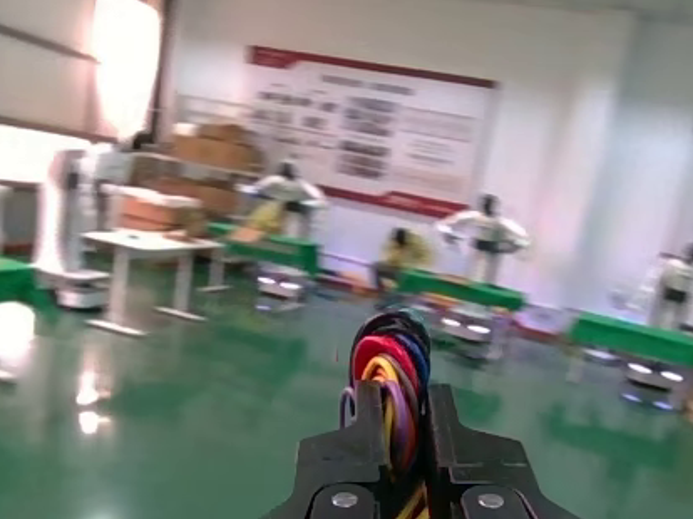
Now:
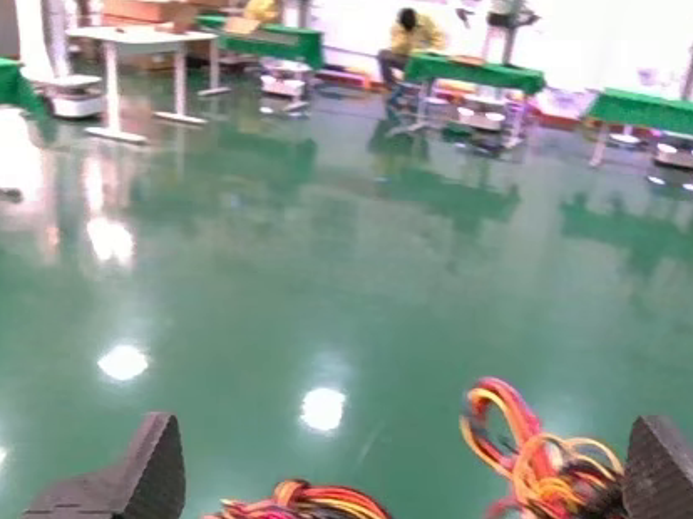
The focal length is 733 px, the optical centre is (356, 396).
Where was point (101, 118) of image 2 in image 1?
[104, 310]
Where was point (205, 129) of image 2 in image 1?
[201, 325]
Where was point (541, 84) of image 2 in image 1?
[522, 304]
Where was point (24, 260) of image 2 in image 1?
[9, 446]
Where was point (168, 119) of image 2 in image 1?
[167, 314]
